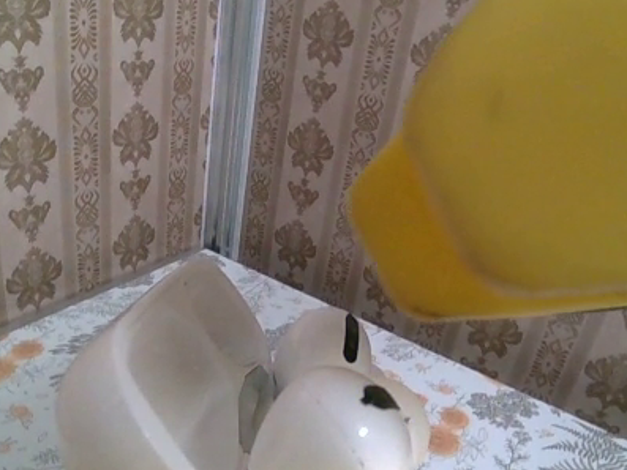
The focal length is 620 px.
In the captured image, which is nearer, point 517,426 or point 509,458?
point 509,458

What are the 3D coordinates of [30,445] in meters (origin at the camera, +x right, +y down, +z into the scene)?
(-0.223, 0.166, 0.468)

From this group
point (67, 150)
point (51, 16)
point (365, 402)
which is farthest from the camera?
point (67, 150)

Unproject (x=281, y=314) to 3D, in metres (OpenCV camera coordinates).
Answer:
(-0.037, 0.093, 0.707)

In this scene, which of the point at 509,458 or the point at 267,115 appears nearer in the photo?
the point at 509,458

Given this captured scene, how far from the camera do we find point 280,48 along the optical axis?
0.769m

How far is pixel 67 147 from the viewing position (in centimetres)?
64.0

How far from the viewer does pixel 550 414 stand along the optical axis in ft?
2.006

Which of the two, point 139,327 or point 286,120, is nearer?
point 139,327

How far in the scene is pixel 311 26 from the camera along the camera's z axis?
2.423 feet

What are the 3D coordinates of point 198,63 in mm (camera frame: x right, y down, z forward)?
(-140, -205, 761)

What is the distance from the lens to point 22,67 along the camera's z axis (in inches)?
22.48

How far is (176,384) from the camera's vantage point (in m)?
0.062

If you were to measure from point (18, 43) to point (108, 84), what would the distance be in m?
0.110

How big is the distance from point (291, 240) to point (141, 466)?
78.6cm

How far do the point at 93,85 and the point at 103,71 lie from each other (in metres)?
0.018

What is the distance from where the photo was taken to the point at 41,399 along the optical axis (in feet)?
1.702

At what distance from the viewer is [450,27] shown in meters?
0.652

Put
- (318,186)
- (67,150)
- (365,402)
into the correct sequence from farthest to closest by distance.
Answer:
1. (318,186)
2. (67,150)
3. (365,402)

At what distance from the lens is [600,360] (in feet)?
2.128

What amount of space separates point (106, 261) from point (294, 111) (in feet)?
0.967

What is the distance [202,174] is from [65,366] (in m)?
0.352

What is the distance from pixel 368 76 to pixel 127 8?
0.268m
